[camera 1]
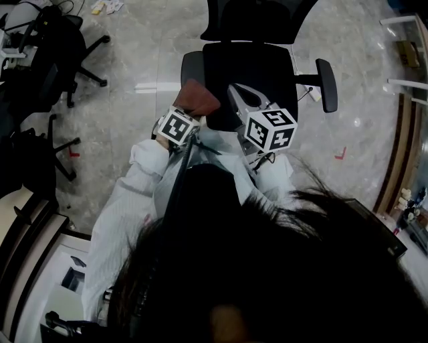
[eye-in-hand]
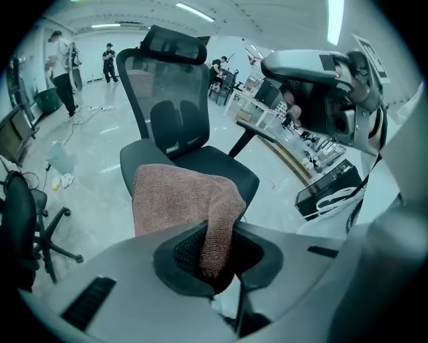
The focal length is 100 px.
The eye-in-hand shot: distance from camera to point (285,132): 3.68 m.
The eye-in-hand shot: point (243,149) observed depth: 1.83 m.
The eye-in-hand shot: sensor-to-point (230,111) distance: 3.18 m.
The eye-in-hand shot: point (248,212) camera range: 1.07 m.
